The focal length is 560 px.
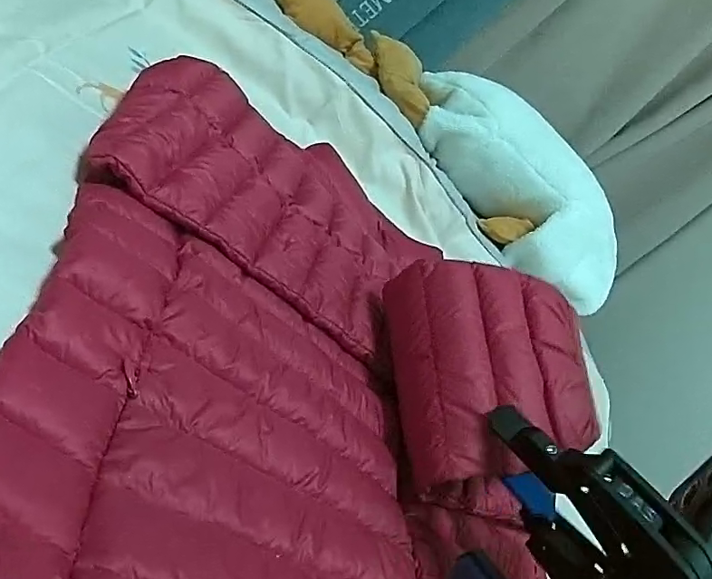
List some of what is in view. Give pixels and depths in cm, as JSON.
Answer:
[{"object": "white plush goose", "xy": [525, 172], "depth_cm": 85.5}, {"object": "sleeve", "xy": [481, 363], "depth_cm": 30.7}]

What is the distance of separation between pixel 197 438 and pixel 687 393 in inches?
55.86

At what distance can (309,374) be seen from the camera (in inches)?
11.24

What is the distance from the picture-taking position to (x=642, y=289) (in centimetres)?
156.3

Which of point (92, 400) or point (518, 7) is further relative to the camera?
point (518, 7)

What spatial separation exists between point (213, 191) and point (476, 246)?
0.529 m

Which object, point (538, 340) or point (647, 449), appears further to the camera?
point (647, 449)

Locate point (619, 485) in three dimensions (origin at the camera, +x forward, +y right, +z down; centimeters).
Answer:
(21.1, 11.8, 7.6)

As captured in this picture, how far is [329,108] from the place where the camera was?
64.9 cm

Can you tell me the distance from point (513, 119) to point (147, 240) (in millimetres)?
761

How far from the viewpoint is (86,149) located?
0.982 feet

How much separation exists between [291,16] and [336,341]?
2.409ft

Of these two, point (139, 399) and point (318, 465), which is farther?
point (318, 465)

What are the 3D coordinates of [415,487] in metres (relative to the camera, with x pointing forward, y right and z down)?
(0.295, 0.036, 0.107)

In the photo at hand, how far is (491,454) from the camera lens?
11.02 inches

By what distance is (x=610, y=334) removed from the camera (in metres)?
1.562

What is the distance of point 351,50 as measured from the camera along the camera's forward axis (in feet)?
3.146

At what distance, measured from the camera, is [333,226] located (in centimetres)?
39.9
